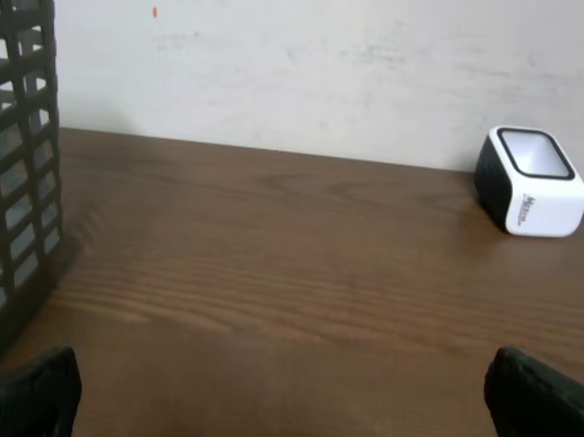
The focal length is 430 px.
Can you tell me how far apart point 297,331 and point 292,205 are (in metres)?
0.191

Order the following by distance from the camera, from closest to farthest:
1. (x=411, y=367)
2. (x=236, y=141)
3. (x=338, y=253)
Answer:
1. (x=411, y=367)
2. (x=338, y=253)
3. (x=236, y=141)

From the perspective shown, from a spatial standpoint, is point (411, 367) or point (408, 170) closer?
point (411, 367)

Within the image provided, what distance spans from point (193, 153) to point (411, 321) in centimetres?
37.6

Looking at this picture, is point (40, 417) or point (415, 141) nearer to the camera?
point (40, 417)

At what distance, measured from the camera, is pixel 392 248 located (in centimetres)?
44.0

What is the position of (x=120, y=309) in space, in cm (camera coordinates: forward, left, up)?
(32.7, 13.3, -7.1)

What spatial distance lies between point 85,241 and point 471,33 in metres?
0.507

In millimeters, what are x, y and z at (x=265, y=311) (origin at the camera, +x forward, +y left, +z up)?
(343, 21, -74)

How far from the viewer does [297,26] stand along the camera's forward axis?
539 millimetres

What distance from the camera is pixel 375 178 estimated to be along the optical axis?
22.66 inches

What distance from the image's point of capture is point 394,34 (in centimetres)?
53.9

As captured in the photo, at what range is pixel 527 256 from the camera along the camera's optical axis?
453 mm

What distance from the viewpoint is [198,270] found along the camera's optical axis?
1.239ft

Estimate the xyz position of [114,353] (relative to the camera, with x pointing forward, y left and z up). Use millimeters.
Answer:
(292, 123, -93)

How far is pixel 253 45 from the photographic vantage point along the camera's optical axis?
1.810 ft

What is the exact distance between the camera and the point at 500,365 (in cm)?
9.1

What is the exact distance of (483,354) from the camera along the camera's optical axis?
1.076 ft

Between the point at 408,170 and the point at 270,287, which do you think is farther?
the point at 408,170

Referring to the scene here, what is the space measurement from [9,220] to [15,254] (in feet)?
0.078

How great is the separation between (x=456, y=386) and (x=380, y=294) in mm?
100

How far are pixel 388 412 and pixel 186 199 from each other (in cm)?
31.1

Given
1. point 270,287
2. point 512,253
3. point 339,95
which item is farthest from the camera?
point 339,95
